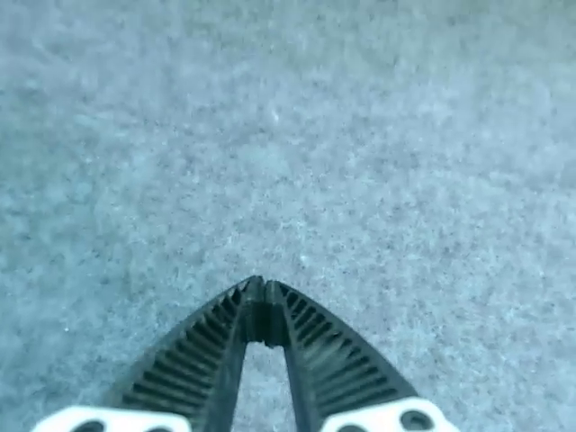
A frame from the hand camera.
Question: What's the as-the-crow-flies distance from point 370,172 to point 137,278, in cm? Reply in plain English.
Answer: distance from point 370,172 to point 137,278 is roughly 10.8cm

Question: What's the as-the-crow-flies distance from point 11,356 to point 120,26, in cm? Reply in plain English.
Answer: distance from point 11,356 to point 120,26 is roughly 15.2cm

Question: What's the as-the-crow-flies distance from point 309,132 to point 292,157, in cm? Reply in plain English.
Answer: distance from point 309,132 to point 292,157 is roughly 1.5cm

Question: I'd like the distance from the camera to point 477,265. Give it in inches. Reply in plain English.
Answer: The estimated depth of point 477,265 from the camera is 6.9in.

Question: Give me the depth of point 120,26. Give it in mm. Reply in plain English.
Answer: The depth of point 120,26 is 197mm.

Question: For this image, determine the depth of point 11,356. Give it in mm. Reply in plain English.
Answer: Relative to the camera, point 11,356 sits at a depth of 141mm.

